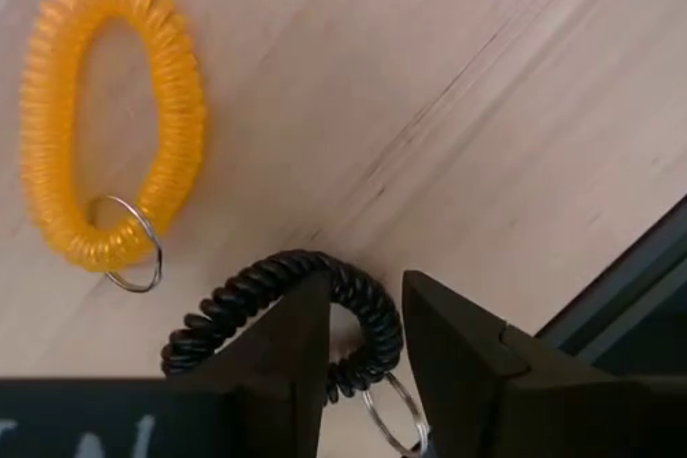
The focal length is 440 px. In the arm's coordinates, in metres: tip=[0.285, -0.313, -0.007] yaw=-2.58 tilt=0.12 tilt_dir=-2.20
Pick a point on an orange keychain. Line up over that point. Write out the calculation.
Orange keychain: at (111, 116)
Where the gripper would land: (368, 293)
Gap right in the image ≈ -0.055 m
Gap up in the image ≈ 0.044 m
Image right, in the arm's axes = (cos(yaw), sin(yaw)) = (cos(-2.58), sin(-2.58)) = (-0.846, -0.533)
Image up, in the arm's axes = (-sin(yaw), cos(yaw)) = (0.533, -0.846)
Move = gap right × image right + gap up × image up = -0.055 × (-0.846, -0.533) + 0.044 × (0.533, -0.846) = (0.070, -0.008) m
Goal = tip + move = (0.285, -0.313) + (0.070, -0.008) = (0.355, -0.321) m
Distance to move = √(0.070² + (-0.008)²) = 0.070 m
Lined up already (within 0.02 m)? 0.070 ≥ 0.02, so no
